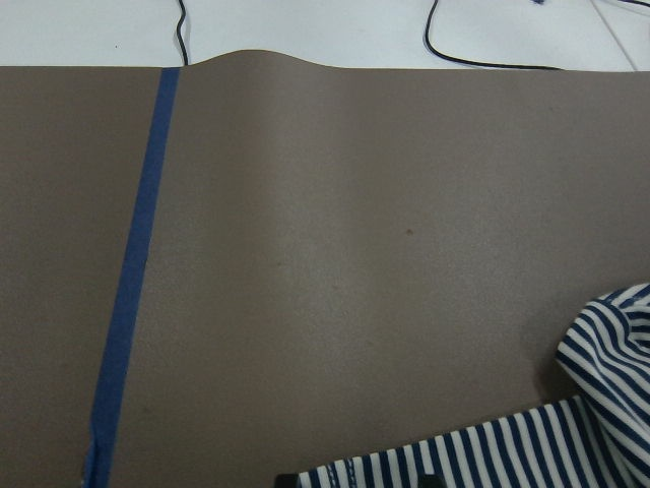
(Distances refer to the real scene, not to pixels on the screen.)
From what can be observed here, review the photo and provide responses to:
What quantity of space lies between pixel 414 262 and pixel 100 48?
0.39 metres

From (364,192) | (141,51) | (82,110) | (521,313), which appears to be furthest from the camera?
(141,51)

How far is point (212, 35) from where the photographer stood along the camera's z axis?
462 mm

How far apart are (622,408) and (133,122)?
252mm

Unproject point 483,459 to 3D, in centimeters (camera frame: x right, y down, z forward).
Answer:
(5.6, 7.5, 16.7)

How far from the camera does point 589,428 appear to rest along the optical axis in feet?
0.57

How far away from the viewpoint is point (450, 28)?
1.608 feet

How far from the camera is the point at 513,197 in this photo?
0.23 meters

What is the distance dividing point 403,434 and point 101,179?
0.18 meters

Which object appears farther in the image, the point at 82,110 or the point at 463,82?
the point at 463,82

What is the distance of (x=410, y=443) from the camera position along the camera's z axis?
169 mm

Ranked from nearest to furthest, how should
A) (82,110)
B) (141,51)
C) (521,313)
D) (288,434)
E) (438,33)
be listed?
(288,434)
(521,313)
(82,110)
(141,51)
(438,33)

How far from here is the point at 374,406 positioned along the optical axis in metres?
0.17

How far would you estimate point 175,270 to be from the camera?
0.20 metres

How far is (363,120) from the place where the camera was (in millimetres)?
257

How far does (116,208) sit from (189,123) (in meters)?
0.06

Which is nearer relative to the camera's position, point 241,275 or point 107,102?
point 241,275

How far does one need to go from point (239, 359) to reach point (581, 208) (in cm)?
17.7

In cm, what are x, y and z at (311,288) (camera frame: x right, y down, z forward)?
(-0.6, 1.8, 20.0)

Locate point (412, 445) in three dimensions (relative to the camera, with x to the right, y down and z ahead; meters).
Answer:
(0.031, 0.071, 0.168)

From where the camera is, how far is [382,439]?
0.554 ft

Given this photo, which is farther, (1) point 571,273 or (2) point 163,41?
(2) point 163,41

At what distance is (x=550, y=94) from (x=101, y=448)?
0.29 metres
